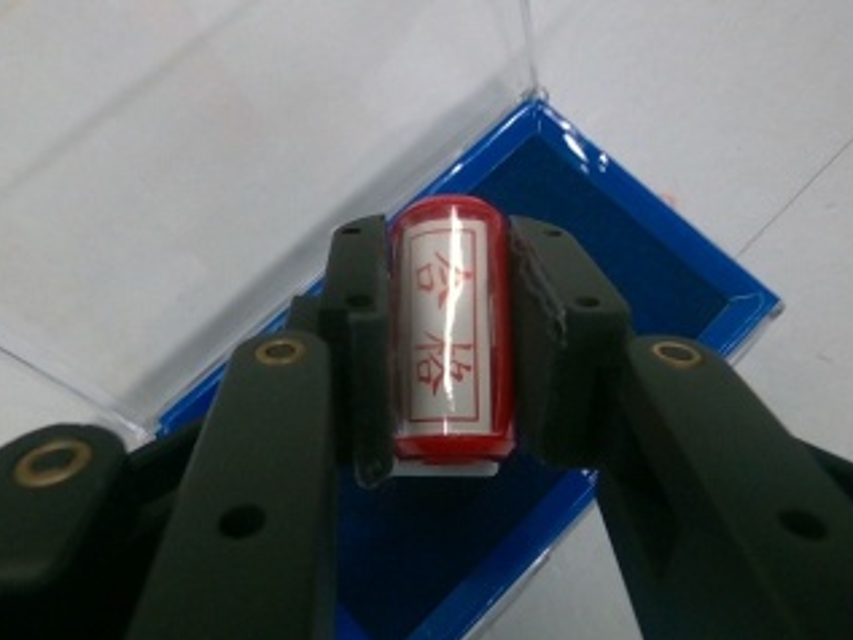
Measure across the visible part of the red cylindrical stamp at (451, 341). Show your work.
Real size ≈ 4.8 cm
Endpoints: (448, 197), (455, 463)
Size in pixels = √((455 − 448)² + (463 − 197)²) = 266 px
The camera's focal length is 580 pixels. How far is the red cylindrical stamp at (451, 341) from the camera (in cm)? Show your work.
Depth = focal length × real size / size in pixels = 580 × 4.8 / 266 = 10.5 cm
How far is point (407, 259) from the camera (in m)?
0.107
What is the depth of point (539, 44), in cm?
18.2
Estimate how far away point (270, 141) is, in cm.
17.7
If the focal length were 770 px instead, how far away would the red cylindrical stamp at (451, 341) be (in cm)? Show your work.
Depth = focal length × real size / size in pixels = 770 × 4.8 / 266 = 13.9 cm
